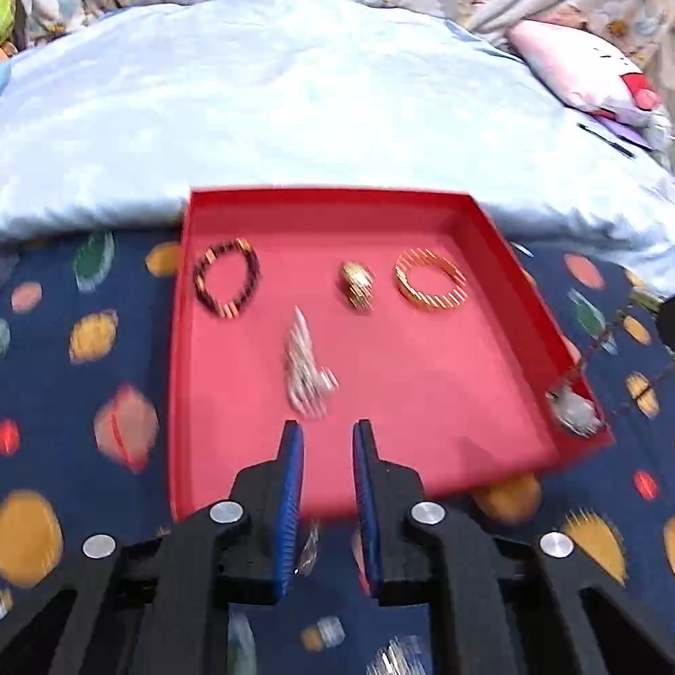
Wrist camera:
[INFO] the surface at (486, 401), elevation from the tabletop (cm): 0.0
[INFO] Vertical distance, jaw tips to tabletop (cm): 10.6
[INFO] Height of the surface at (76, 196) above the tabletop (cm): 4.3
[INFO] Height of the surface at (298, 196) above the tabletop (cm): 4.3
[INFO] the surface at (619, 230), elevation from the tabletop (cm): 1.9
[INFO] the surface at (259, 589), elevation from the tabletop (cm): 14.4
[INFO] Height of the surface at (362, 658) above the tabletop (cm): 0.0
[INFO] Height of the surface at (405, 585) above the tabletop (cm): 15.1
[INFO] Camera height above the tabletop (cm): 22.8
